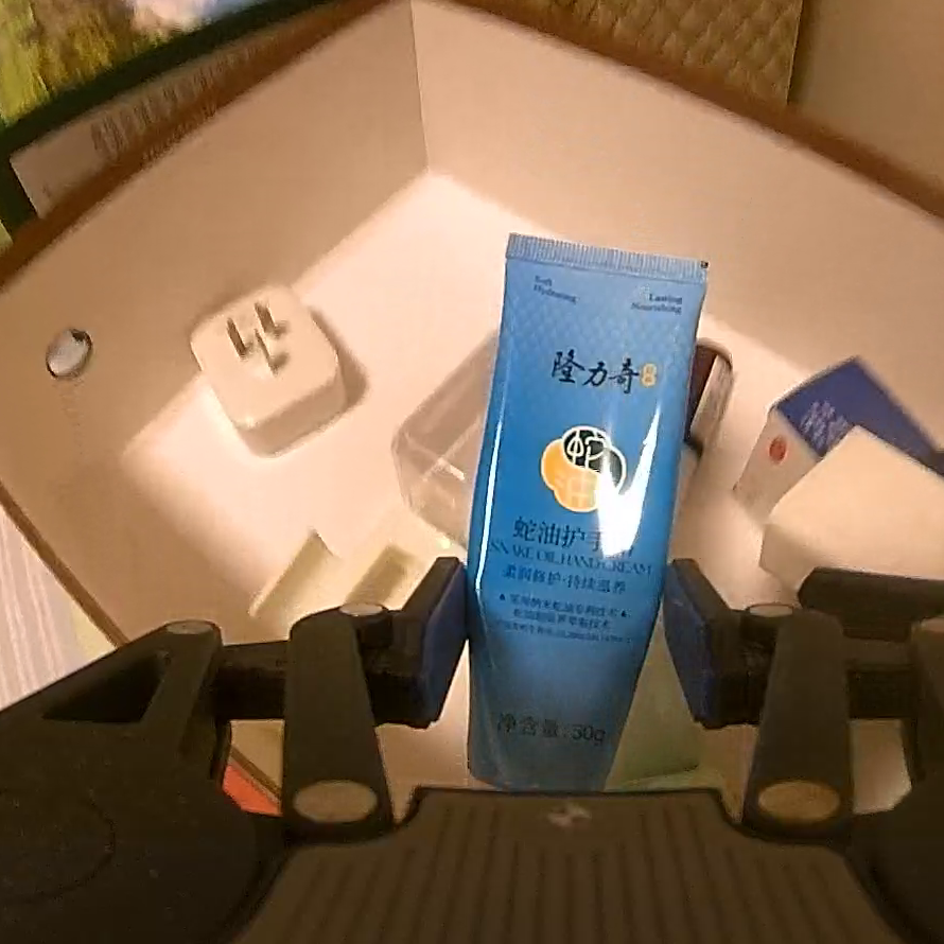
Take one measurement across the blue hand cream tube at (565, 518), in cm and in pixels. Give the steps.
Physical size: about 3.6 cm
Edges: (472, 506), (670, 533)
Size in the image = sqrt((670 - 472)^2 + (533 - 506)^2) = 200 px
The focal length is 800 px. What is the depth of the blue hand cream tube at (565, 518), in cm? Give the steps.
Distance from the camera = focal length * physical size / size in the image = 800 * 3.6 / 200 = 14.4 cm
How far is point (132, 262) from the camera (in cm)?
24.8
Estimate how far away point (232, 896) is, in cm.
4.6
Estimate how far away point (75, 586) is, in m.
0.15
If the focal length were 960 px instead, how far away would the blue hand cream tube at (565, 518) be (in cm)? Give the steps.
Distance from the camera = focal length * physical size / size in the image = 960 * 3.6 / 200 = 17.3 cm
